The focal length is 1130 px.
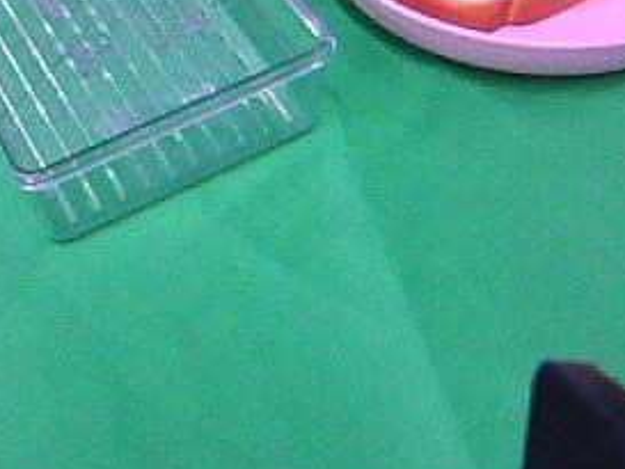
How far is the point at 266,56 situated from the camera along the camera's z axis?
19.13 inches

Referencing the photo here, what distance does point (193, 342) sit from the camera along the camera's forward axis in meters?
0.410

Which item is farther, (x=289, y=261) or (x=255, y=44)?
(x=255, y=44)

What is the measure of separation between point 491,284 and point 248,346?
92mm

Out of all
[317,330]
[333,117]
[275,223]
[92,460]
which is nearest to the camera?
[92,460]

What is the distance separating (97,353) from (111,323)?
13 millimetres

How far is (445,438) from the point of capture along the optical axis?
0.389 metres

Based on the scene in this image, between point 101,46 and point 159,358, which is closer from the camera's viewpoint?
point 159,358

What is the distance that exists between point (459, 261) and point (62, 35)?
0.681ft

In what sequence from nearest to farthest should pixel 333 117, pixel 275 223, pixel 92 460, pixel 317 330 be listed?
1. pixel 92 460
2. pixel 317 330
3. pixel 275 223
4. pixel 333 117

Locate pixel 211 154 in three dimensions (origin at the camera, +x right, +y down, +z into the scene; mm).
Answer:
(-40, -32, 444)

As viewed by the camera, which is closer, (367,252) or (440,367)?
(440,367)

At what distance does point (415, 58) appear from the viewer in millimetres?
490

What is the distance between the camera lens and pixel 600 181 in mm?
451

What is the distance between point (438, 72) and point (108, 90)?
14.2 centimetres

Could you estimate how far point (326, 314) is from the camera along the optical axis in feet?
1.367

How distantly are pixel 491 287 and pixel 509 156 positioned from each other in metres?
0.063

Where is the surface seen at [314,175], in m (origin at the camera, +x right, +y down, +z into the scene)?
(0.001, -0.024, 0.454)

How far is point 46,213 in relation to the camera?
0.425 meters

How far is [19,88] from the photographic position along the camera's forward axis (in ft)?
1.584

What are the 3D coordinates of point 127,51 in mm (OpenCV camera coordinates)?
(-82, -82, 494)

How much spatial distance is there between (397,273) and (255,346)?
61 millimetres

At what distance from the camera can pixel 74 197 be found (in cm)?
42.0
